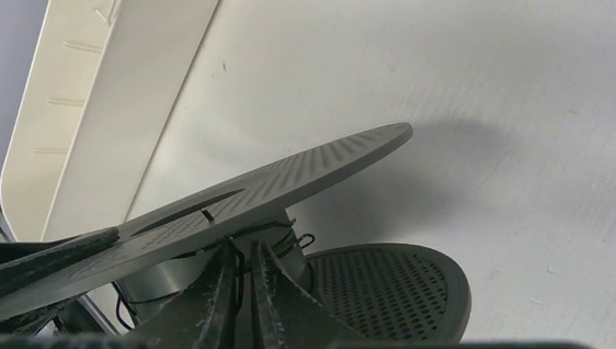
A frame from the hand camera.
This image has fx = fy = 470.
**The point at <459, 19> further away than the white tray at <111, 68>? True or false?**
false

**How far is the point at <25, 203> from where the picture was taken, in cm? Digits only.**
41.6

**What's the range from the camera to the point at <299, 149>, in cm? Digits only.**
31.2

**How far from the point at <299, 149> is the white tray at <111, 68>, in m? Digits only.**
0.143

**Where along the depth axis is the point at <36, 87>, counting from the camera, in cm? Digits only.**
38.3

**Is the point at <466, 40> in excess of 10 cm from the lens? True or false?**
true

